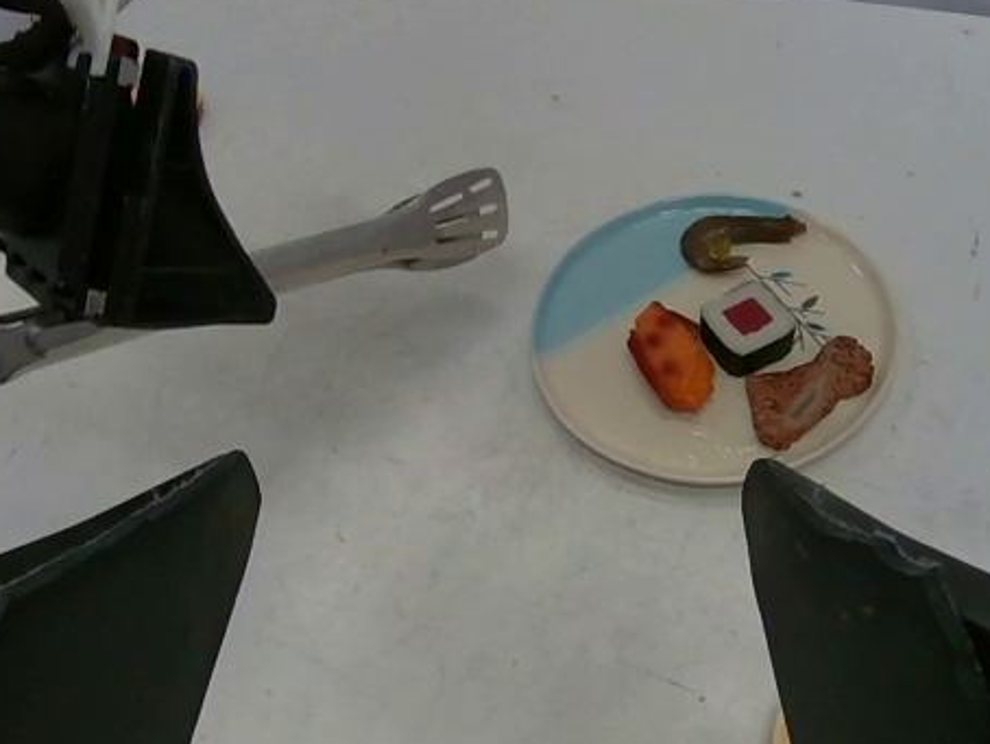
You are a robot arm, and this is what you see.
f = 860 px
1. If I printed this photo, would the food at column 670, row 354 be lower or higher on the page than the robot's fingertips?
higher
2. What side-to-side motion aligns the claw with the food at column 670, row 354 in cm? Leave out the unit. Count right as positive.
8.0
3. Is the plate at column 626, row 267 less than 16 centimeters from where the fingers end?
no
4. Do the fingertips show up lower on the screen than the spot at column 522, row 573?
no
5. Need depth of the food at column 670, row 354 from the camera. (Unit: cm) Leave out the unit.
46.7
